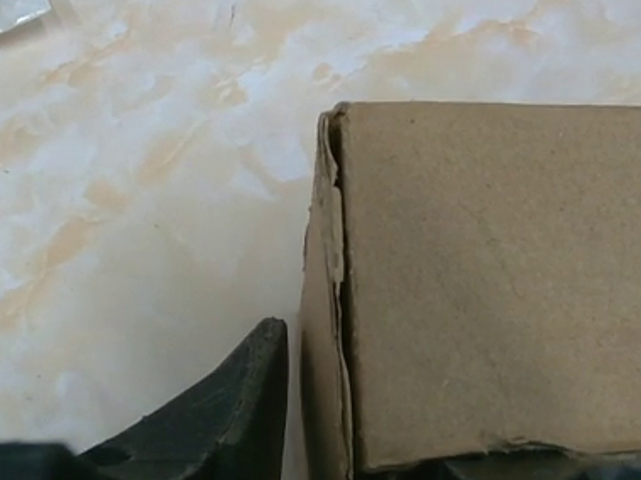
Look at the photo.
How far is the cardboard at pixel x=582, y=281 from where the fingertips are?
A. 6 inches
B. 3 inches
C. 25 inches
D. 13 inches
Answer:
B
